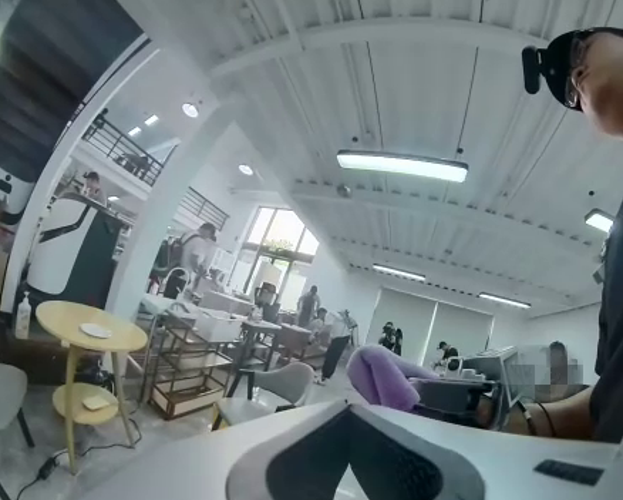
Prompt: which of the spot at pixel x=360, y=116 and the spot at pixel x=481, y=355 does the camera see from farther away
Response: spot at pixel x=360, y=116

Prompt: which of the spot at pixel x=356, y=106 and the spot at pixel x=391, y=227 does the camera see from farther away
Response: spot at pixel x=391, y=227

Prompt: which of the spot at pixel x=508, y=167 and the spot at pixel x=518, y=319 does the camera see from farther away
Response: spot at pixel x=518, y=319

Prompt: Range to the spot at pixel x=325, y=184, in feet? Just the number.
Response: 10.0

